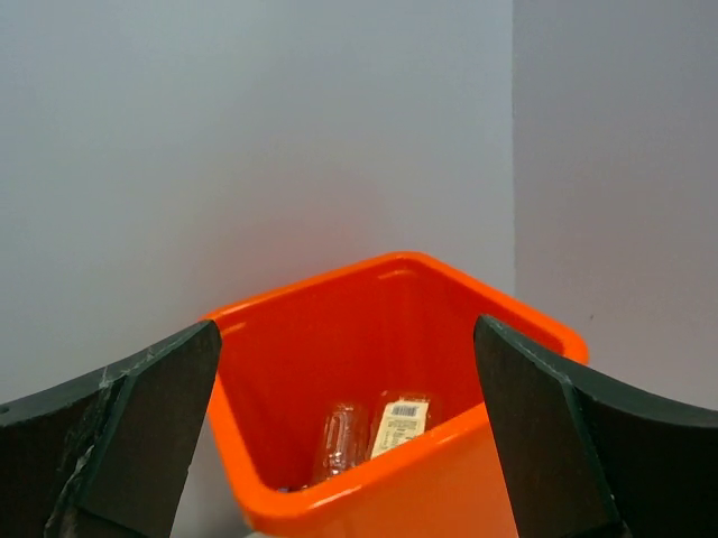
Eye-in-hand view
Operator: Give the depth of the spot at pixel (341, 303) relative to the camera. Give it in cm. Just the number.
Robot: 53.0
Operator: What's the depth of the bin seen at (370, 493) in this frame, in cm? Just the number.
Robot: 27.0
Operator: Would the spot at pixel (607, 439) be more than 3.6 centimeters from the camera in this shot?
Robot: yes
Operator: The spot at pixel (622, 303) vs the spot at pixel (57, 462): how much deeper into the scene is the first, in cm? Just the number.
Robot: 54.5
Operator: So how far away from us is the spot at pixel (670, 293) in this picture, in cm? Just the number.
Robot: 55.2
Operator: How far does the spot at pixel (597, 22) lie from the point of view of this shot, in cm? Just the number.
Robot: 51.4
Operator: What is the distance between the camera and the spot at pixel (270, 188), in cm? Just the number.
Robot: 52.2
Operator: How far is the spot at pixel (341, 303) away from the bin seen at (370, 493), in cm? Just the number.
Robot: 27.9
